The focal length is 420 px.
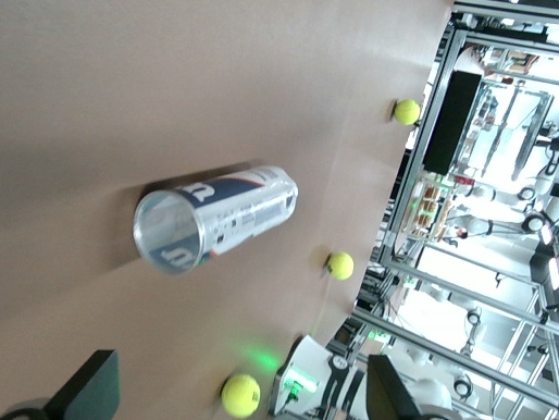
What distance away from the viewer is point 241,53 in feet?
1.432

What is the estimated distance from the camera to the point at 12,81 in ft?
0.788

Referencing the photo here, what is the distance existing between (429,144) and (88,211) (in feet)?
6.799

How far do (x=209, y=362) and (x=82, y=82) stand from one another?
1.552ft

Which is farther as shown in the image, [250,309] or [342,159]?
[342,159]

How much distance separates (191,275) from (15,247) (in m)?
0.239

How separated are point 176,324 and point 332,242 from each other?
61.3 centimetres

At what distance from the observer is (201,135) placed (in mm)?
424

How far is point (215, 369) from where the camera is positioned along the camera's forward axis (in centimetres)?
66.3

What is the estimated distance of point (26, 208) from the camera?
275mm

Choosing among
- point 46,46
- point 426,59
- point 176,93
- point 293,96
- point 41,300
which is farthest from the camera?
point 426,59

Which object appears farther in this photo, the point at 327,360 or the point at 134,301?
the point at 327,360

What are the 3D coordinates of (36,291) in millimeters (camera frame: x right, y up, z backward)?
(-180, -60, -304)

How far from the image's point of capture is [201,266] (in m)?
0.512

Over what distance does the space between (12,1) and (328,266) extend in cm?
93.7

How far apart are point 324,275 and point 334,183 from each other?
0.318 m

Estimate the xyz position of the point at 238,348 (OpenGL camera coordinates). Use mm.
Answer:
(-71, -240, -722)

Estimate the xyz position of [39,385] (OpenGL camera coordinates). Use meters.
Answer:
(-0.198, -0.145, -0.337)

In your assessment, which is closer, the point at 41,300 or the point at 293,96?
the point at 41,300

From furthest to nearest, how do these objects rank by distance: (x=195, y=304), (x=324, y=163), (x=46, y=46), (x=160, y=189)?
1. (x=324, y=163)
2. (x=195, y=304)
3. (x=160, y=189)
4. (x=46, y=46)

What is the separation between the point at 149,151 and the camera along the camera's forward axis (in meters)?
0.363

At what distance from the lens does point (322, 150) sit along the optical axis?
758 mm

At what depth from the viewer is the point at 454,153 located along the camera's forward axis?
2.116 metres
